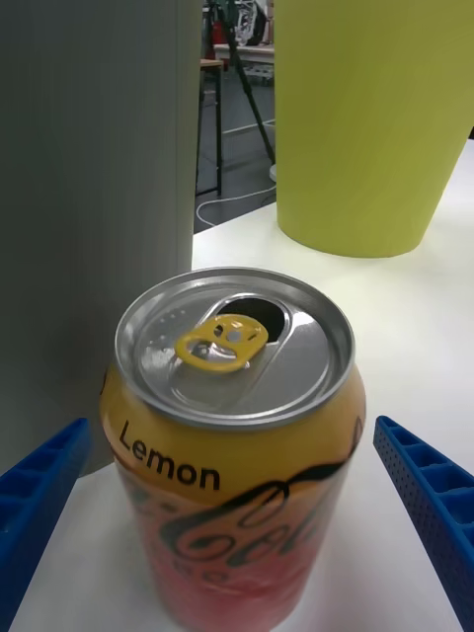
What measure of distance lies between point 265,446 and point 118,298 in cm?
9.3

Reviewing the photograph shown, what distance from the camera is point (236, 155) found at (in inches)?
123.27

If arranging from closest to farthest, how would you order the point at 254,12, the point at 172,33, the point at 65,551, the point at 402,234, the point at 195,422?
the point at 195,422 → the point at 172,33 → the point at 65,551 → the point at 402,234 → the point at 254,12

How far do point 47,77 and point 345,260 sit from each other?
0.313m

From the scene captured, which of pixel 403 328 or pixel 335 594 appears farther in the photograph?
pixel 403 328

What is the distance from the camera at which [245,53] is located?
9.656 feet

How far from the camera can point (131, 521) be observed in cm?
17.3

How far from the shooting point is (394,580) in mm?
156

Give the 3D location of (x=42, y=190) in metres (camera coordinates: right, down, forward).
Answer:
(-0.053, -0.035, 0.107)

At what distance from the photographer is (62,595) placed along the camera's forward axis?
15.0 centimetres

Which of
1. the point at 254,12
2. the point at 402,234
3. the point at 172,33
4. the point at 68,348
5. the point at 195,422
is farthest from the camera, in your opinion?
the point at 254,12

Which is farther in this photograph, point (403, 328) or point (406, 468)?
point (403, 328)

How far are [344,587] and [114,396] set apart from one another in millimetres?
133

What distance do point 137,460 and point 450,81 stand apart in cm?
32.5

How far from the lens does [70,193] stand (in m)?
0.112

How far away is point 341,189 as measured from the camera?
33.3cm

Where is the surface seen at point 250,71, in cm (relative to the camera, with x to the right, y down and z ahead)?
(12.5, -204.0, 318.6)

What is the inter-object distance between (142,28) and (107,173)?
4.0 centimetres

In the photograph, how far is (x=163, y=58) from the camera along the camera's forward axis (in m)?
0.115

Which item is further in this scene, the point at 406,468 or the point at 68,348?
the point at 68,348

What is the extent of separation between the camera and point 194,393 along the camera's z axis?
0.077 m

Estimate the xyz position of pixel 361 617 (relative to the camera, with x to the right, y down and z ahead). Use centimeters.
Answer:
(4.8, 11.4, 14.6)

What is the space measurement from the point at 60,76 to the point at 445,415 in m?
0.239
